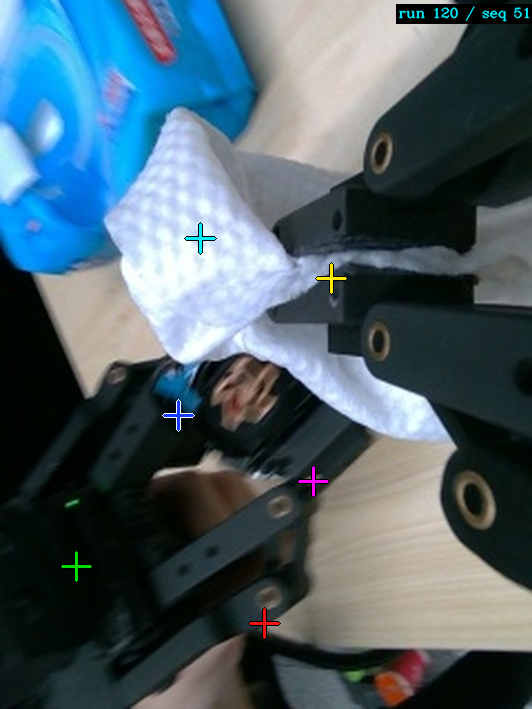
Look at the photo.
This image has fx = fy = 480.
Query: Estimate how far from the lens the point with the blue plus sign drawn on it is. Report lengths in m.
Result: About 0.160m
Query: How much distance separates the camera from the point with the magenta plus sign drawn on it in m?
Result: About 0.132m
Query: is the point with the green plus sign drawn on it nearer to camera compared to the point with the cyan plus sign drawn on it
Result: No
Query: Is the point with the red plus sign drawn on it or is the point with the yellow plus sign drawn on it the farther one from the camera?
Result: The point with the red plus sign drawn on it
